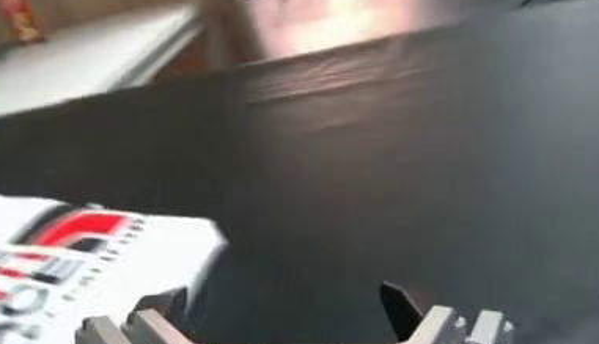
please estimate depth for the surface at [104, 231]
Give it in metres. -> 0.388 m
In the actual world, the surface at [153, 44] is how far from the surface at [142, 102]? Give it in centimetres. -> 54.6 cm
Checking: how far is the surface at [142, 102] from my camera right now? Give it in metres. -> 0.629 m
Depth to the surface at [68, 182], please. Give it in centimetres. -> 48.5 cm
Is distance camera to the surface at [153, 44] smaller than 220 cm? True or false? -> true
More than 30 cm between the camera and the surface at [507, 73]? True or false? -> true
